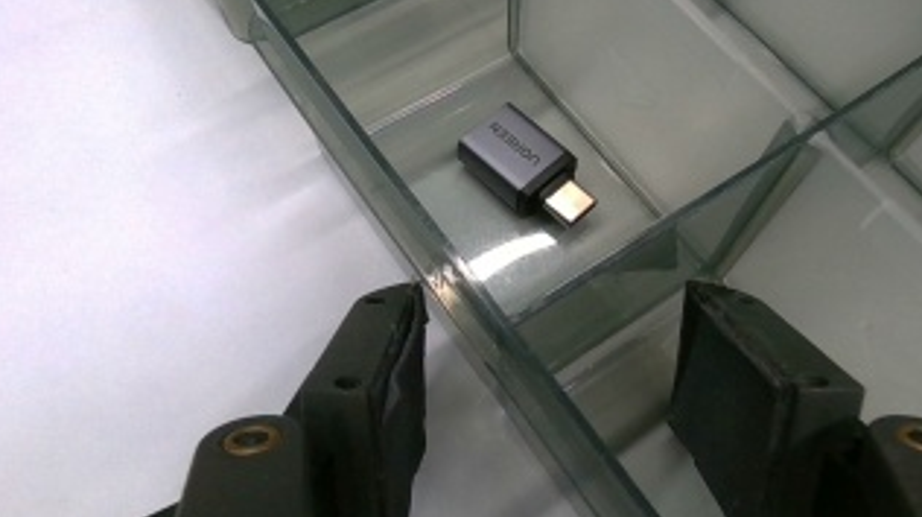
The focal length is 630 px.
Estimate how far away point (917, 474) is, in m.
0.053
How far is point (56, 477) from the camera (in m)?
0.102
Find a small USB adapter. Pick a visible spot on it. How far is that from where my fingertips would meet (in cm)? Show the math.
Where the fingertips would meet: pixel (570, 372), depth ≈ 11.2 cm
Small USB adapter: pixel (512, 153), depth ≈ 11.8 cm
Ahead = object depth - fingertip depth = 11.8 - 11.2 = 0.6 cm
Right of the fingertips ≈ -1.0 cm
Down from the fingertips ≈ -4.0 cm
Straight-line distance = sqrt(ahead^2 + right^2 + down^2) = sqrt(0.6^2 + (-1.0)^2 + (-4.0)^2) = 4.2 cm
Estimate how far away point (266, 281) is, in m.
0.116
